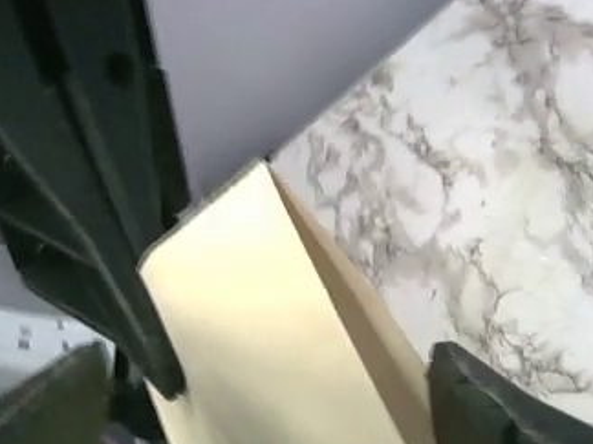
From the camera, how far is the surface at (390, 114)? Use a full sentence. The surface at (390, 114) is at a depth of 70 cm.
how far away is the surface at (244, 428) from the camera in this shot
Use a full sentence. Measured from the camera, the surface at (244, 428) is 16 cm away.
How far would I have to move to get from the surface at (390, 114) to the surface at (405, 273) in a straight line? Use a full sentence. The direct distance between the surface at (390, 114) and the surface at (405, 273) works out to 18 cm.
